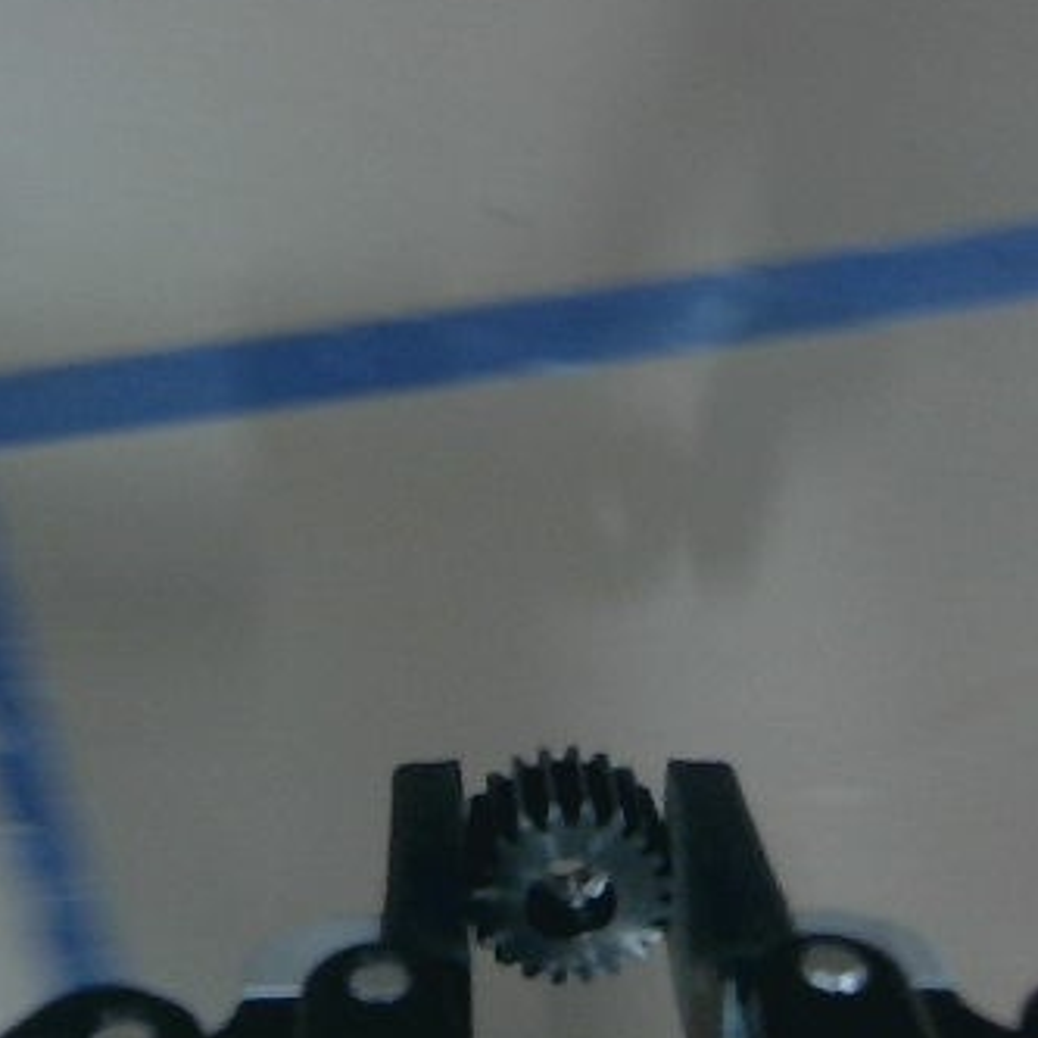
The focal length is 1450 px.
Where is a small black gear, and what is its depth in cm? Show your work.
Position in the image: (562, 840)
Endpoints: (469, 865), (668, 865)
Size in pixels = 668 - 469 = 199 px
True size ≈ 1.9 cm
Distance from the camera = focal length × true size / size in pixels = 1450 × 1.9 / 199 = 13.8 cm
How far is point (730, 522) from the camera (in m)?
0.202
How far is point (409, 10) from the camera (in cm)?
17.9
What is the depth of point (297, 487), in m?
0.197
